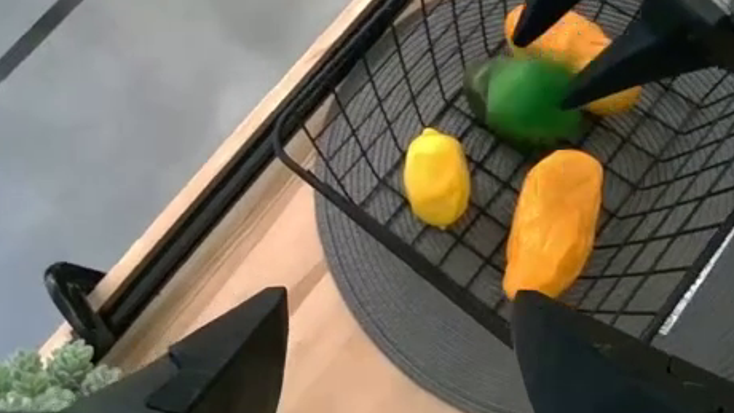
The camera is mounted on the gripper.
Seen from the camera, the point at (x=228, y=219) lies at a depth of 0.413 meters.
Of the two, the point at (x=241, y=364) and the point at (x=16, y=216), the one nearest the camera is the point at (x=241, y=364).
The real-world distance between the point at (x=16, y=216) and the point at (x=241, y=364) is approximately 1.666 meters.
